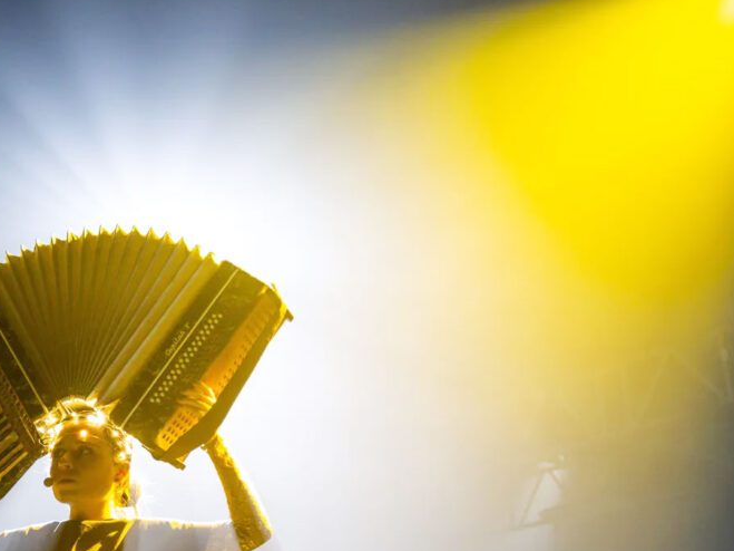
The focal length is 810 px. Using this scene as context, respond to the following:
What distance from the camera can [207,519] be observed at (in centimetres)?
698

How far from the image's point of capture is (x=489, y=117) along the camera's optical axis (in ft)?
22.1

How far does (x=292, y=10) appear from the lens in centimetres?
635

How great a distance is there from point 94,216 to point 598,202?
4.18 m

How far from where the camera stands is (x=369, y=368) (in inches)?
314

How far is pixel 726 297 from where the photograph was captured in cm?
683

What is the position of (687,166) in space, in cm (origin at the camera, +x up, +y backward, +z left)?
(88, -680, -259)

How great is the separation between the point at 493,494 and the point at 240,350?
20.7ft

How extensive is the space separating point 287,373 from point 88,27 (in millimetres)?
3547

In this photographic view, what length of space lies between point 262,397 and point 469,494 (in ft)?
7.62

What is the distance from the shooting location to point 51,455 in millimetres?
2218

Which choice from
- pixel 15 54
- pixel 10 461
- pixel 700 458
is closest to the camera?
pixel 10 461

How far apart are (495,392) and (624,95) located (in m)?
3.03

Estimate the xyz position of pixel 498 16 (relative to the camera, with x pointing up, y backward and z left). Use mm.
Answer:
(2036, -6523, -1026)

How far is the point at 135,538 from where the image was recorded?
2.09 m

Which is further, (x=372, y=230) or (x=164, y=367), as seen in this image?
(x=372, y=230)

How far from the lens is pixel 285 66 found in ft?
20.8

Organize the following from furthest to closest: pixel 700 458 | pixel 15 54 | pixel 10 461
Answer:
pixel 700 458 → pixel 15 54 → pixel 10 461

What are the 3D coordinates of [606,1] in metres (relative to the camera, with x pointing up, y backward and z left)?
(2.11, -6.47, -1.84)

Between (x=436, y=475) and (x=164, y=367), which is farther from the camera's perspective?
(x=436, y=475)

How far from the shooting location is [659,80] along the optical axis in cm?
651

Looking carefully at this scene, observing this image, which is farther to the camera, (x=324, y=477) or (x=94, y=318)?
(x=324, y=477)

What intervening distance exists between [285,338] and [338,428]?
3.43 ft
